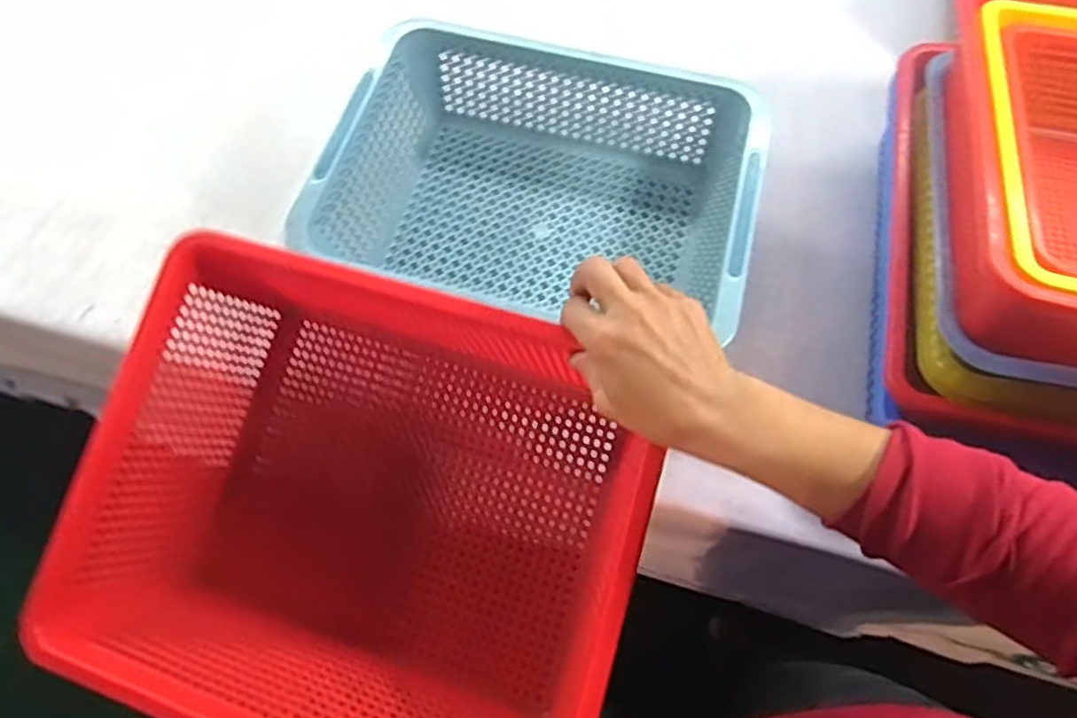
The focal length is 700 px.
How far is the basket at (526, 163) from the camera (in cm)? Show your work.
Endpoints: (328, 139), (756, 226)
Physical span ≈ 44.1 cm
Span in pixels = √((756 - 328)² + (226 - 139)²) = 437 px
Depth = focal length × physical span / span in pixels = 700 × 44.1 / 437 = 70.6 cm
